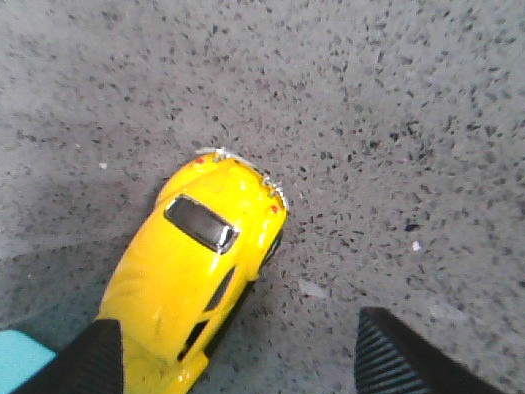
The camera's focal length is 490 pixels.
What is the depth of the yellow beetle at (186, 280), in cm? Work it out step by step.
Real size ≈ 4.4 cm
Edge pixels: (128, 246), (231, 307)
Size in pixels = √((231 - 128)² + (307 - 246)²) = 120 px
Distance = focal length · real size / size in pixels = 490 · 4.4 / 120 = 18.0 cm
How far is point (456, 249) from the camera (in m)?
0.178
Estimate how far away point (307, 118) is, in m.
0.190
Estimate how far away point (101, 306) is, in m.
0.184
